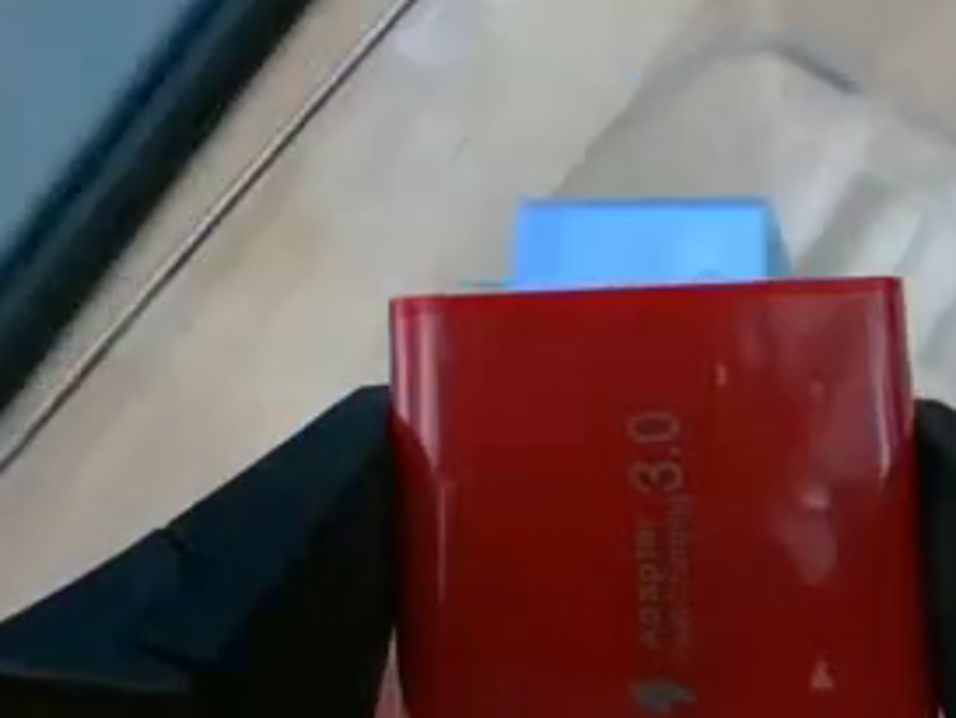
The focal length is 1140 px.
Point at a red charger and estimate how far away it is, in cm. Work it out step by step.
Location: (663, 618)
Edge pixels: (405, 590), (916, 570)
Apparent span = √((916 - 405)² + (590 - 570)²) = 511 px
Actual span ≈ 4.1 cm
Distance from the camera = focal length · actual span / apparent span = 1140 · 4.1 / 511 = 9.1 cm
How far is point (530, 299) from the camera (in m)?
0.097
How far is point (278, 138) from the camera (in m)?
0.318
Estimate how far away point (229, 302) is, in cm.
30.7
